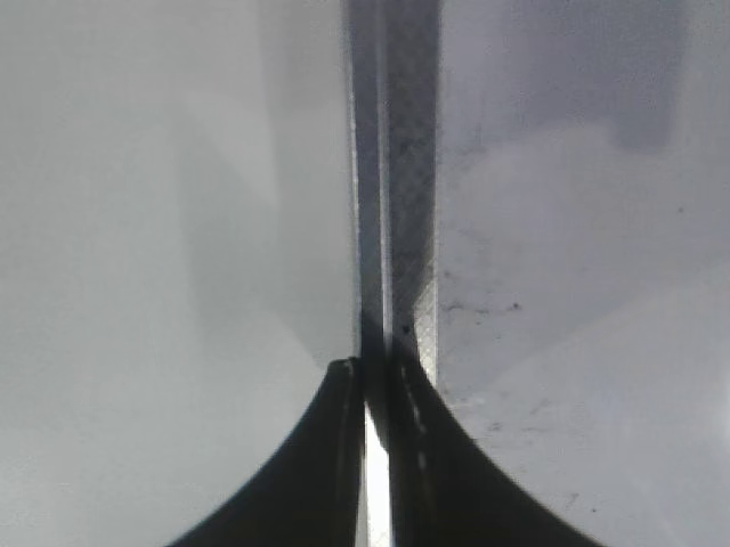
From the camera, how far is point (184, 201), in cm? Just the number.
11
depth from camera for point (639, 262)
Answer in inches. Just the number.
5
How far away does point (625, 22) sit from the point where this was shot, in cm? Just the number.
10
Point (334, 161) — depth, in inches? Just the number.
4
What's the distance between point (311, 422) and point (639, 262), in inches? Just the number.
3
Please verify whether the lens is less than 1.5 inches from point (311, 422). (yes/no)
No.
